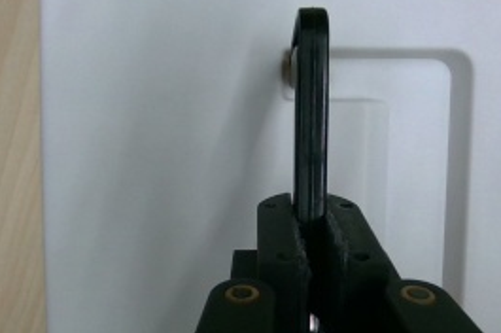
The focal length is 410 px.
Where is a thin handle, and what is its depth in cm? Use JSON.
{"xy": [312, 116], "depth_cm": 9.1}
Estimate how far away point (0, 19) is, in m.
0.197
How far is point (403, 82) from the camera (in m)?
0.168
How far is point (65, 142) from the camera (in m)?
0.176
